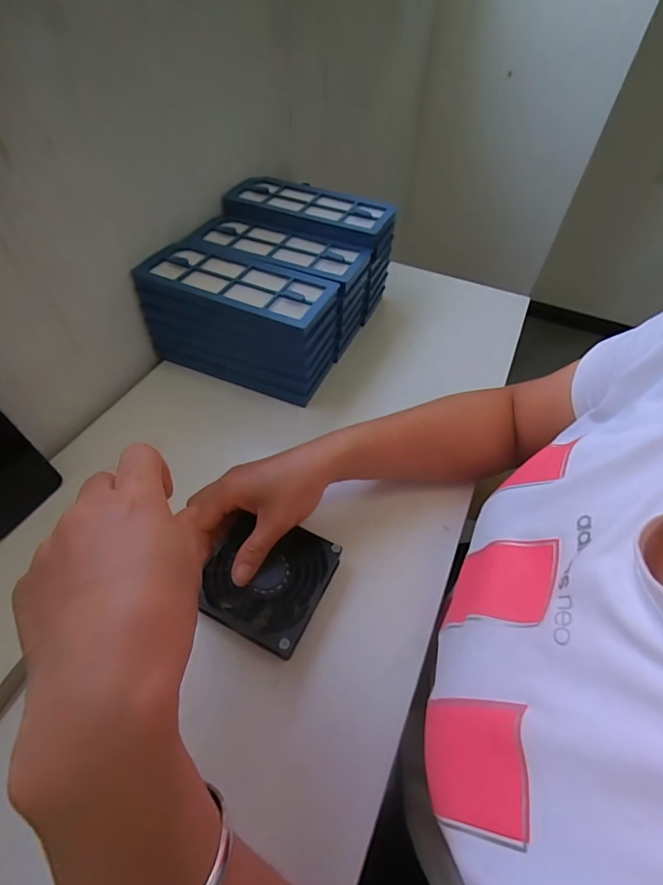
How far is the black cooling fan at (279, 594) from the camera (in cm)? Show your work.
Opposite edges: (301, 527), (244, 638)
Actual span ≈ 10.2 cm
Apparent span = √((301 − 244)² + (638 − 527)²) = 125 px
Focal length ≈ 420 px
Depth = focal length × actual span ÷ apparent span = 420 × 10.2 ÷ 125 = 34.3 cm
